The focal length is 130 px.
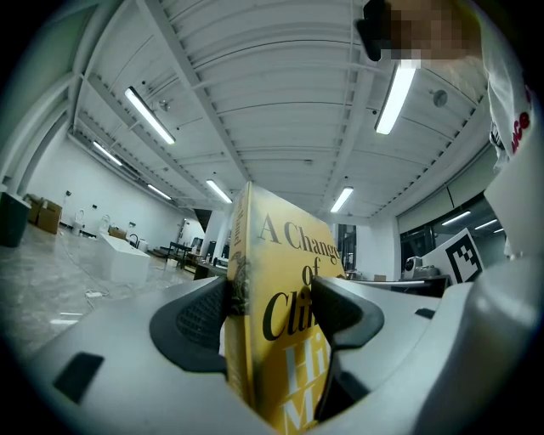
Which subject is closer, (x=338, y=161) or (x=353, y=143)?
(x=353, y=143)

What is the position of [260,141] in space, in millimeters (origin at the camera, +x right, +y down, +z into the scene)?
(-172, -1260, 2020)

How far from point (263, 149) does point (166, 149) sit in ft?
7.88

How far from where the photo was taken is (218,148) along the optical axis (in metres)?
2.27

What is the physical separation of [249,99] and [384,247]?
4842mm

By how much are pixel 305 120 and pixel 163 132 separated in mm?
2193

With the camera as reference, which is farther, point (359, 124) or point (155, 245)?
point (155, 245)

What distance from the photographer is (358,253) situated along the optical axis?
14.554 ft

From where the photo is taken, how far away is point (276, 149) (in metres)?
2.15

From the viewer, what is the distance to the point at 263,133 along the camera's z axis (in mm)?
1861

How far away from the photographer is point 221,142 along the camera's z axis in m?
1.88

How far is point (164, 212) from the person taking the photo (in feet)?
15.50

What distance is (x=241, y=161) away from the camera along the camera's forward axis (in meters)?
2.56

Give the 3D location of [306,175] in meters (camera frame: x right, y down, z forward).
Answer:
(0.782, -0.863, 2.683)

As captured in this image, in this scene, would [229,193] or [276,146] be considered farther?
[229,193]

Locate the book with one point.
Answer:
(281,288)

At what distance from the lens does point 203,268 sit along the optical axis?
2427 mm

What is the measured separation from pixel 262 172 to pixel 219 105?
163.9cm
